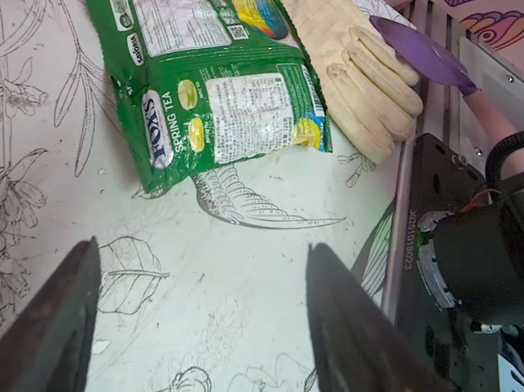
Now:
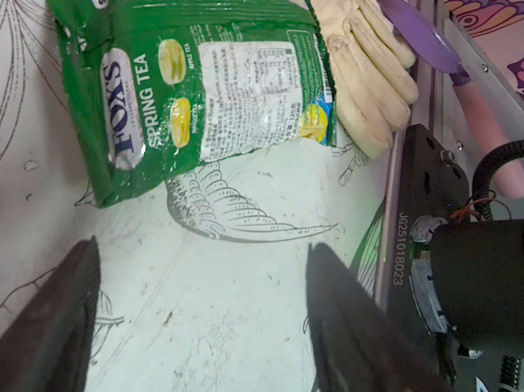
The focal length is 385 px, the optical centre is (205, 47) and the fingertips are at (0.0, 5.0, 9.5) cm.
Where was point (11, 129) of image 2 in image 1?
[88, 149]
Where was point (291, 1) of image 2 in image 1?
[281, 42]
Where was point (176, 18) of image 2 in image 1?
[189, 65]
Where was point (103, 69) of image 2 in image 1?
[143, 104]
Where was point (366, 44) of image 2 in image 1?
[365, 68]
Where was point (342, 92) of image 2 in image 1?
[341, 109]
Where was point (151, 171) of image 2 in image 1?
[179, 169]
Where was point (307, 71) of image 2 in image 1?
[296, 93]
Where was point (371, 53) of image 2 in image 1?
[371, 75]
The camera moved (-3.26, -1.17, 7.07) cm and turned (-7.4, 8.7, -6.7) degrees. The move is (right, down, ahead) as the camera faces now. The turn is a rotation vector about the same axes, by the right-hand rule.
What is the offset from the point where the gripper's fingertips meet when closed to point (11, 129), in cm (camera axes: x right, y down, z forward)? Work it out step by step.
Same point in image 1: (88, 149)
Lens distortion: small, but non-square pixels can throw off triangulation
Depth: about 14.3 cm
Right of the camera = (x - centre x) * depth / focal length = (11 - 205) * 14.3 / 385 = -7.2 cm
Down from the camera = (y - centre y) * depth / focal length = (129 - 47) * 14.3 / 385 = 3.0 cm
Offset = (right, down, depth) - fingertips = (-7.2, 3.0, 14.3) - (0.0, 5.0, 9.5) = (-7.2, -2.0, 4.8) cm
Would closing now pinch that exact spot? no
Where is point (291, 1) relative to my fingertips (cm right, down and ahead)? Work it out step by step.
Same point in image 1: (281, 42)
Lens distortion: small
Corrected for the turn = (281, 42) rotated by (7.4, -8.7, 6.7) degrees = (225, -2)
Disparity in x = 225 - 291 = -66 px
Pixels from centre = 225 - 205 = 20 px
Depth = (focal length * move right - pixels from centre * move ahead) / disparity = (385 * (-3.26) - 20 * 7.07) / (-66) = (-1255.1 - 141.4) / (-66) = -1396.5 / (-66) = 21.2 cm
Right of the camera = (x - centre x) * depth / focal length = (291 - 205) * 21.2 / 385 = 4.7 cm
Down from the camera = (y - centre y) * depth / focal length = (1 - 47) * 21.2 / 385 = -2.5 cm
Offset = (right, down, depth) - fingertips = (4.7, -2.5, 21.2) - (0.0, 5.0, 9.5) = (4.7, -7.5, 11.7) cm
Would closing now pinch that exact spot? no
